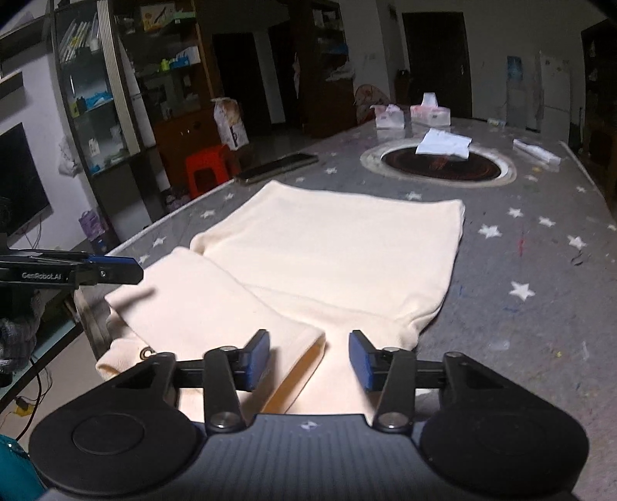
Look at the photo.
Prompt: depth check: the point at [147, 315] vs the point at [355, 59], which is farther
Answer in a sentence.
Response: Comparing the point at [147, 315] with the point at [355, 59], the object at greater depth is the point at [355, 59].

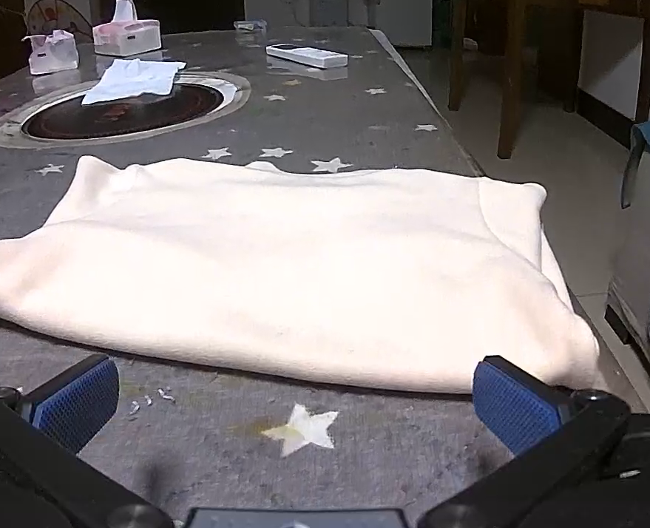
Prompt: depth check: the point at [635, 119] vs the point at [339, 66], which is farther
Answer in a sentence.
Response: Comparing the point at [635, 119] with the point at [339, 66], the object at greater depth is the point at [635, 119].

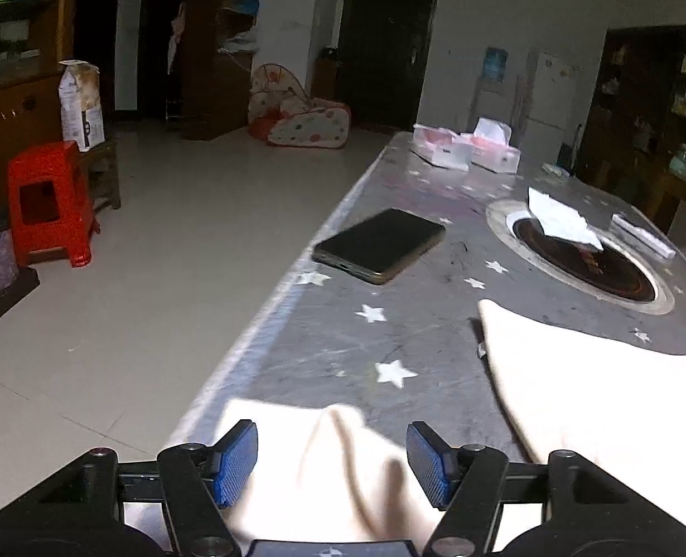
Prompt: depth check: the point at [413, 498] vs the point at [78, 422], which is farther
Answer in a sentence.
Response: Comparing the point at [413, 498] with the point at [78, 422], the object at greater depth is the point at [78, 422].

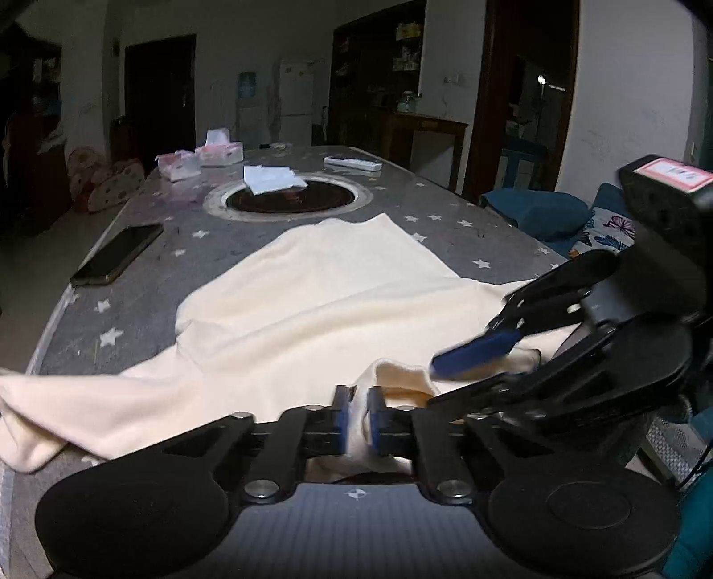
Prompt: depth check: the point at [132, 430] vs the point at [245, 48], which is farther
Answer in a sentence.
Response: Comparing the point at [132, 430] with the point at [245, 48], the object at greater depth is the point at [245, 48].

